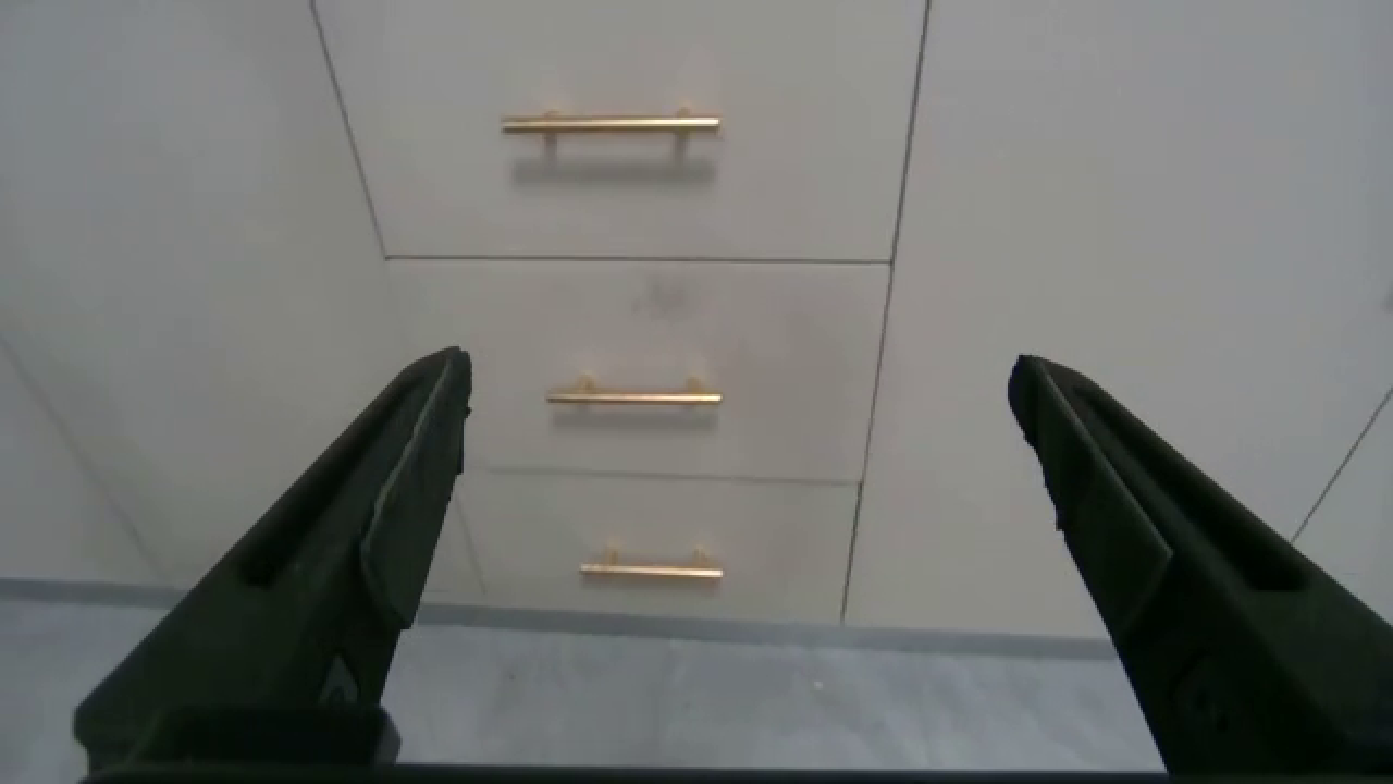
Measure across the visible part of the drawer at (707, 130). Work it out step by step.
Real span ~ 41.6 cm
Edges: (353, 130), (906, 130)
Apparent span = 906 - 353 = 553 px
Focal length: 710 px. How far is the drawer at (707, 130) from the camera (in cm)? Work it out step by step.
Depth = focal length * real span / apparent span = 710 * 41.6 / 553 = 53.4 cm
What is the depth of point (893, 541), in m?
0.789
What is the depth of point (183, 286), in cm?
63.2
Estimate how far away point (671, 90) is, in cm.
51.3
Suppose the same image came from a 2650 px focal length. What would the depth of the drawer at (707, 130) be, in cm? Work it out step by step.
Depth = focal length * real span / apparent span = 2650 * 41.6 / 553 = 199.3 cm
